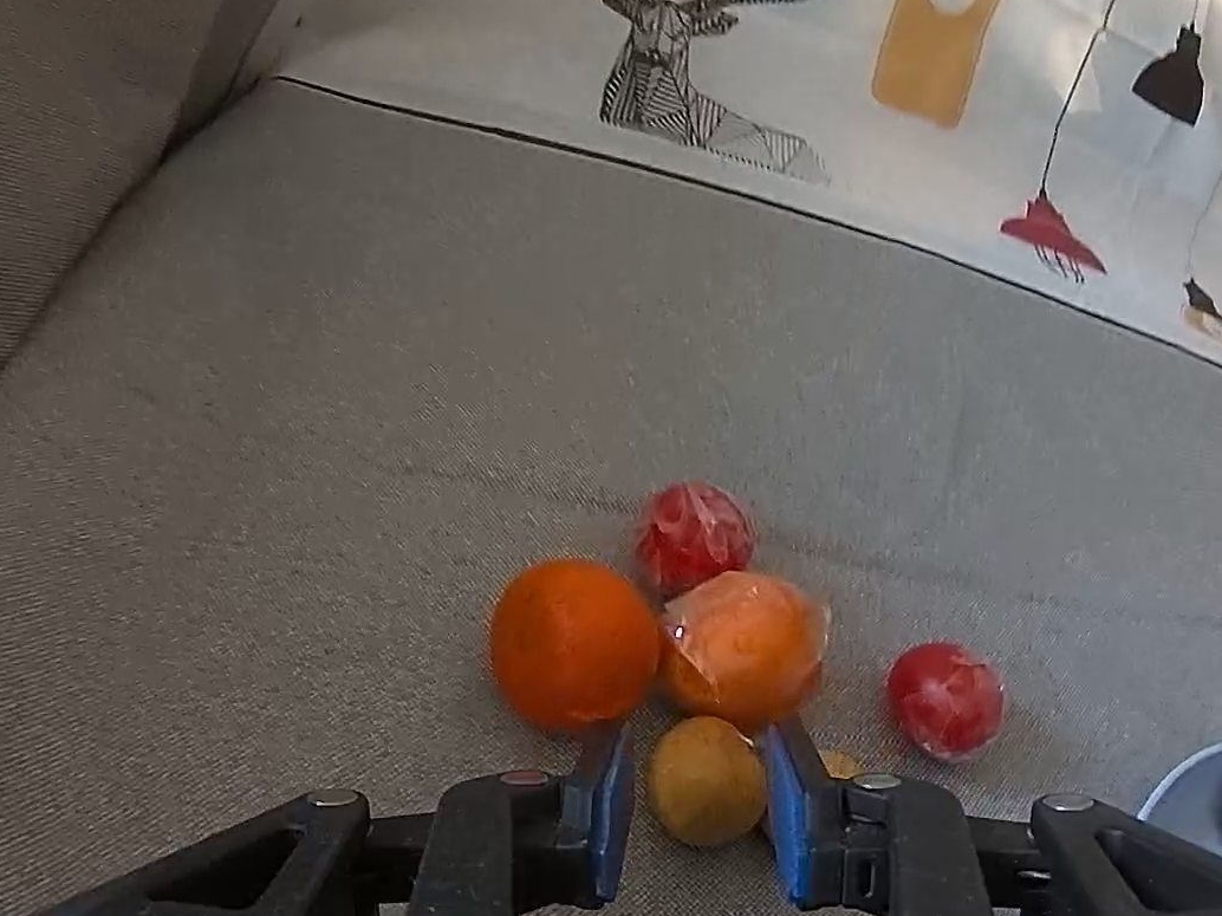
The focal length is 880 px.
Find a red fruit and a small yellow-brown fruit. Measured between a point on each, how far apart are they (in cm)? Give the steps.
Red fruit: pixel (944, 692), depth ≈ 22.1 cm
Small yellow-brown fruit: pixel (702, 777), depth ≈ 18.3 cm
Gap in the image plane ≈ 6.4 cm
Depth gap = 22.1 - 18.3 = 3.8 cm
Distance = sqrt(gap in the image plane^2 + depth gap^2) = sqrt(6.4^2 + 3.8^2) = 7.4 cm
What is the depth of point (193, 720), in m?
0.165
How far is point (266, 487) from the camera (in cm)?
20.8
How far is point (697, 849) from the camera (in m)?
0.192
